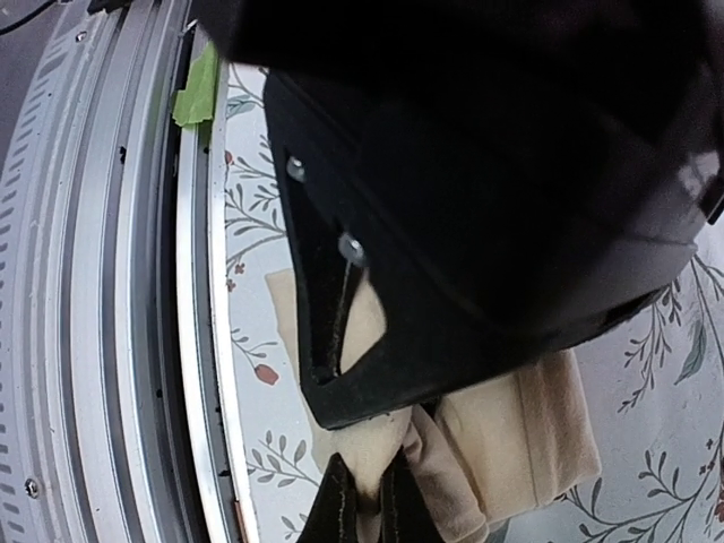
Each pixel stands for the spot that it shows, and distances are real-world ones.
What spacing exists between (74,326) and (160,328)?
0.137 feet

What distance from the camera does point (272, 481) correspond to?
11.4 cm

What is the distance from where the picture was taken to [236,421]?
0.120 m

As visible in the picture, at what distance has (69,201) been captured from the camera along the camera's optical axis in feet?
0.498

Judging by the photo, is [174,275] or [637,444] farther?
[174,275]

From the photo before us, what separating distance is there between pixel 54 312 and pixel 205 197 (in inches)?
3.63

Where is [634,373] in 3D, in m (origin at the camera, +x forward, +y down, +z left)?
(0.109, 0.037, -0.094)

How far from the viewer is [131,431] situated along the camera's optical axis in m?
0.122

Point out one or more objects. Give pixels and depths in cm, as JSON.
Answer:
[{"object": "metal rail", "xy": [137, 284], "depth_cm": 14.0}]

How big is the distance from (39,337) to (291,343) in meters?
0.130

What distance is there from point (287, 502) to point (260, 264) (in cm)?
8.3

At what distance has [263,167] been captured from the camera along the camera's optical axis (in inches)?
5.59

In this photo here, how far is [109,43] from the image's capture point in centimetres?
18.1

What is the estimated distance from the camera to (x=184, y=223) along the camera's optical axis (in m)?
0.160

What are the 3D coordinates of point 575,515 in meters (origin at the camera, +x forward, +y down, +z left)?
(0.099, 0.084, -0.072)

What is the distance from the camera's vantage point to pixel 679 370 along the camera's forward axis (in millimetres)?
106

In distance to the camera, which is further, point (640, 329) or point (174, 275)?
point (174, 275)

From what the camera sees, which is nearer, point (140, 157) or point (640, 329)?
point (640, 329)
